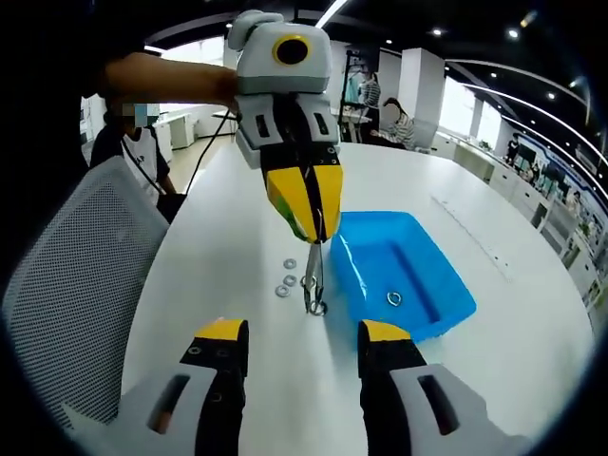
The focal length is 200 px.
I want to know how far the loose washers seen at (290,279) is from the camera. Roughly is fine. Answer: Around 23 cm.
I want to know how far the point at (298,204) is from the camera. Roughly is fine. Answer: Around 12 cm.
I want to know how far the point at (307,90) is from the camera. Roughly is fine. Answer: Around 14 cm.
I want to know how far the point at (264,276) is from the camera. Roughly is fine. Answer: Around 23 cm.
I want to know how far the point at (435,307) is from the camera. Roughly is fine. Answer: Around 19 cm.
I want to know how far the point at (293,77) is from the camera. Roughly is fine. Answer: Around 12 cm.
